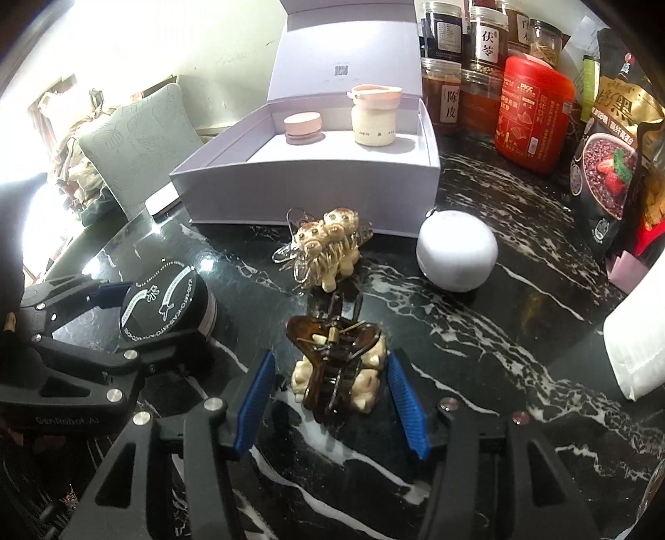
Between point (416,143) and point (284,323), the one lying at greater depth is point (416,143).
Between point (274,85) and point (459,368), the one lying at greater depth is point (274,85).
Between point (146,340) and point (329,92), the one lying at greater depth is point (329,92).
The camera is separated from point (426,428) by six centimetres.
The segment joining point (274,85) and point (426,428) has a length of forty-three centimetres.
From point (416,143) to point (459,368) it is twenty-eight centimetres.
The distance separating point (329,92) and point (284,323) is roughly thirty-two centimetres.
